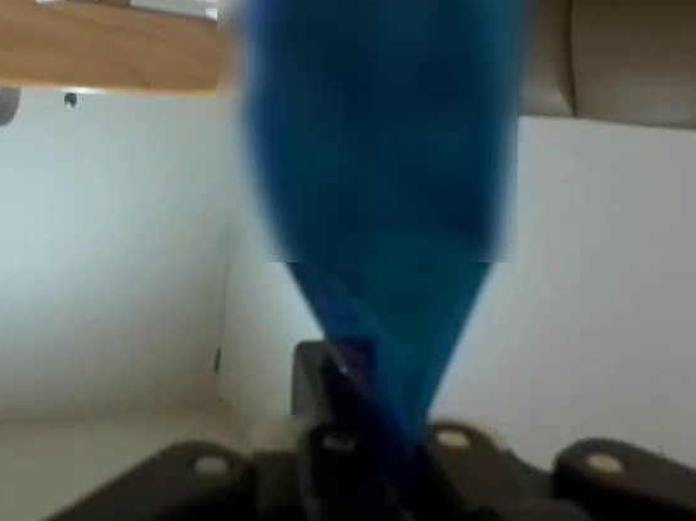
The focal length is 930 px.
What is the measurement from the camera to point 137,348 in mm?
4452

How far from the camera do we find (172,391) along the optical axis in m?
4.666

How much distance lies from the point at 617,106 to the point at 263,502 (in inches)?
96.50

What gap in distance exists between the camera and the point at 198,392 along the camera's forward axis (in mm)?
4782

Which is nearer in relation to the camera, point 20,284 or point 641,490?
point 641,490

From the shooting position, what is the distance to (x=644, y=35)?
230.0cm

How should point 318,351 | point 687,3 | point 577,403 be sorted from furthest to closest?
point 577,403 > point 687,3 > point 318,351

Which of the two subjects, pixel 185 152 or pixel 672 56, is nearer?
pixel 672 56

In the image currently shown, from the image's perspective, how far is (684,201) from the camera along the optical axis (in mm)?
2771

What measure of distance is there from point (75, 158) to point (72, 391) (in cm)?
113.6

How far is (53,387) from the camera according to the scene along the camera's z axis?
4188 millimetres

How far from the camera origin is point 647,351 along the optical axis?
2906 millimetres

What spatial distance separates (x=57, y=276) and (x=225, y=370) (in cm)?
120.2

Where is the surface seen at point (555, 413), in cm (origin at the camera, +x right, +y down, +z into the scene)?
(67.3, 51.5, 323.6)

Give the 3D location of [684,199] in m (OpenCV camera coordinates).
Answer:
(0.901, -0.160, 2.770)

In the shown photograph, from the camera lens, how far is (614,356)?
300.3 centimetres

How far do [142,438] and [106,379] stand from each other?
33.9cm
